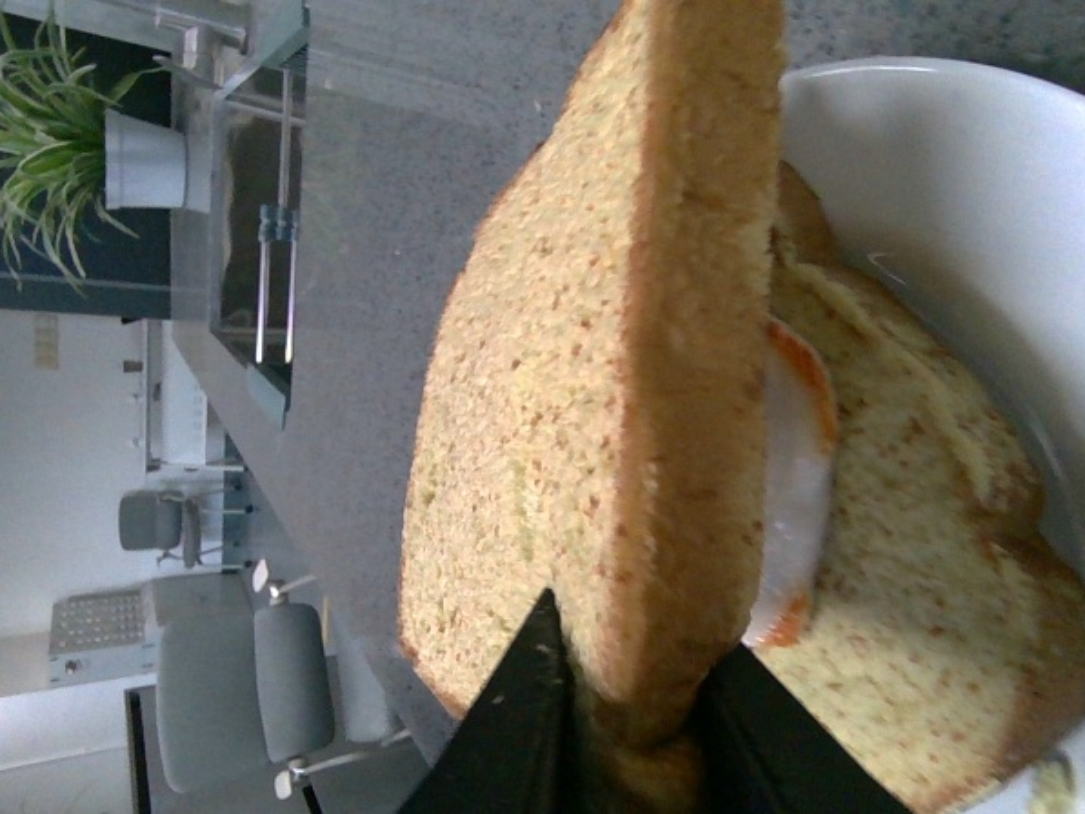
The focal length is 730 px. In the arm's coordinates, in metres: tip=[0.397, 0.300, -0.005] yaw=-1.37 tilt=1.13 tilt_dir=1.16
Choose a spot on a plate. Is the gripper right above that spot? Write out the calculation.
Plate: at (1016, 213)
Where the gripper would land: (867, 578)
Error right in the picture ≈ 0.022 m
Error up in the picture ≈ 0.062 m
Picture right, in the arm's axes = (cos(yaw), sin(yaw)) = (cos(-1.37), sin(-1.37)) = (0.199, -0.980)
Picture up, in the arm's axes = (-sin(yaw), cos(yaw)) = (0.980, 0.199)
Move = error right × picture right + error up × picture up = 0.022 × (0.199, -0.980) + 0.062 × (0.980, 0.199) = (0.065, -0.009) m
New position = tip + move = (0.397, 0.300) + (0.065, -0.009) = (0.462, 0.291) m
Distance to move = √(0.065² + (-0.009)²) = 0.066 m
Lined up (within 0.02 m)? 0.066 ≥ 0.02, so no
